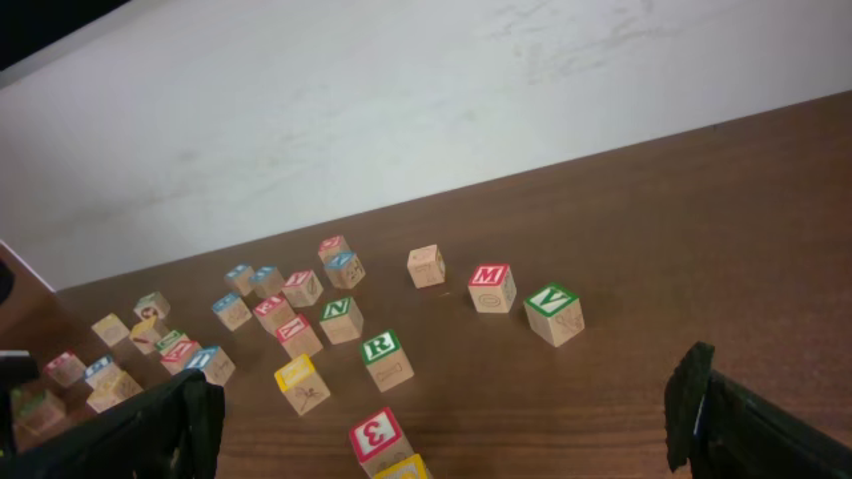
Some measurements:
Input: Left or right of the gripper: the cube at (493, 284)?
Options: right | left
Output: right
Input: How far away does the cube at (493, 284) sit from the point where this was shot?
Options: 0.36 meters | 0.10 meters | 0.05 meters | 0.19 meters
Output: 0.36 meters
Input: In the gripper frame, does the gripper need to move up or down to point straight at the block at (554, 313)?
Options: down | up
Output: down
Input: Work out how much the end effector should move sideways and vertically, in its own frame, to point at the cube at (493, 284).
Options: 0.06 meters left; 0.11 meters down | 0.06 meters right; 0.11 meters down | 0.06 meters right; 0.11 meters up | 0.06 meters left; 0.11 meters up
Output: 0.06 meters right; 0.11 meters down
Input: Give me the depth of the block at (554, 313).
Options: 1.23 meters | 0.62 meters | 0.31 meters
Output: 0.31 meters
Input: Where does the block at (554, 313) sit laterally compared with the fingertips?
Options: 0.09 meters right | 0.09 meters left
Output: 0.09 meters right
